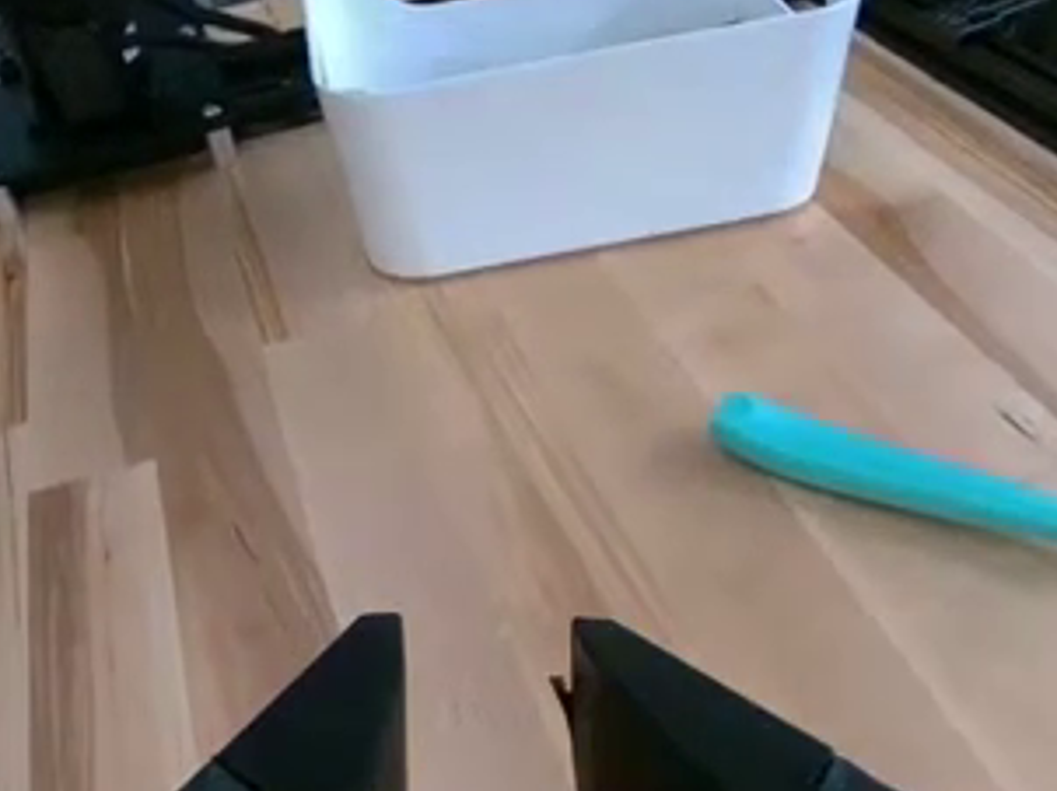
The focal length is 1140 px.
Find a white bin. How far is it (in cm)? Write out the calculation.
Position in the image: (568, 113)
Edge pixels: (331, 132), (853, 31)
Span in the image = sqrt((853 - 331)**2 + (132 - 31)**2) = 532 px
True span ~ 18.5 cm
Depth = focal length * true span / span in the image = 1140 * 18.5 / 532 = 39.6 cm
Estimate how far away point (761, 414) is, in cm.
33.7
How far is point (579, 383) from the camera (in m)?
0.38
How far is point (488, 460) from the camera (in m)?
0.36
